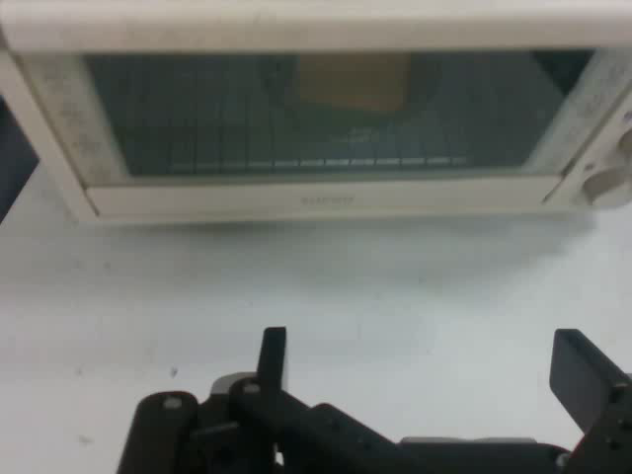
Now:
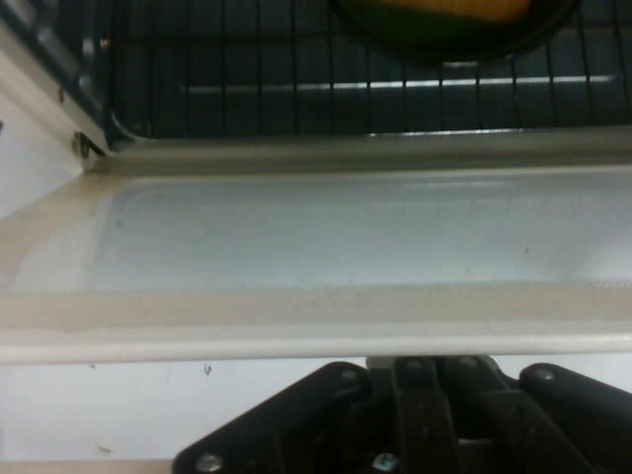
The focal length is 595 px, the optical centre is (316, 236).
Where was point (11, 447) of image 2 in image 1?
[9, 431]
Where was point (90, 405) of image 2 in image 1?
[79, 395]
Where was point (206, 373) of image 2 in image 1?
[177, 368]
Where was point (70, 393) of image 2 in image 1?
[63, 386]
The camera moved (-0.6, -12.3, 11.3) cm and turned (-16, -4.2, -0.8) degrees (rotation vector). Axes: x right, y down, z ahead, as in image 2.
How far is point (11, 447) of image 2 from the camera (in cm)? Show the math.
Same point in image 1: (9, 431)
Lens distortion: small
With the camera's turn undone = (9, 431) rotated by (16, 4.2, 0.8) degrees = (74, 251)
Disparity in y = 251 - 447 = -196 px
Pixels from centre = 251 - 236 = 15 px
Depth = (focal length * move down - pixels from centre * move ahead) / disparity = (595 * (-12.3) - 15 * 11.3) / (-196) = (-7318.5 - 169.5) / (-196) = -7488 / (-196) = 38.2 cm
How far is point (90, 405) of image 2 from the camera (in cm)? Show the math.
Same point in image 1: (79, 395)
Lens distortion: small
With the camera's turn undone = (79, 395) rotated by (16, 4.2, 0.8) degrees = (134, 221)
Disparity in y = 221 - 405 = -184 px
Pixels from centre = 221 - 236 = -15 px
Depth = (focal length * move down - pixels from centre * move ahead) / disparity = (595 * (-12.3) - (-15) * 11.3) / (-184) = (-7318.5 - (-169.5)) / (-184) = -7149 / (-184) = 38.9 cm
